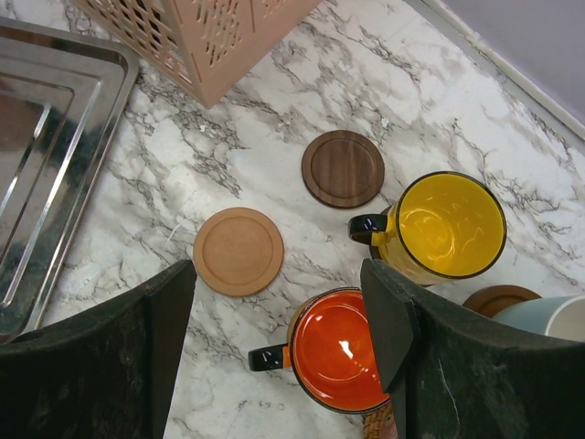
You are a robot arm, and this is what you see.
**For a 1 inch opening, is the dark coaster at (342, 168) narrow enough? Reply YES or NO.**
NO

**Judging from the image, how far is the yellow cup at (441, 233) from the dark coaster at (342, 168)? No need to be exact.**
roughly 5 inches

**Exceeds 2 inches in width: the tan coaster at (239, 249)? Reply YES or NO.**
YES

